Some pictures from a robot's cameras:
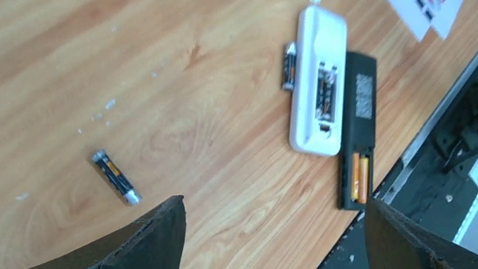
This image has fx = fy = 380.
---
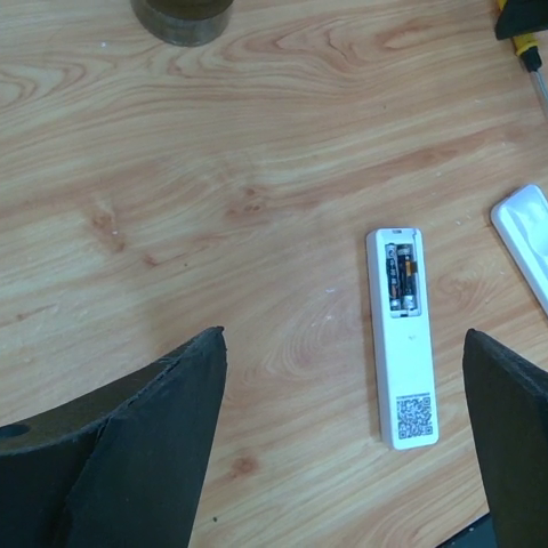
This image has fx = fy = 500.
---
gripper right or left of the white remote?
left
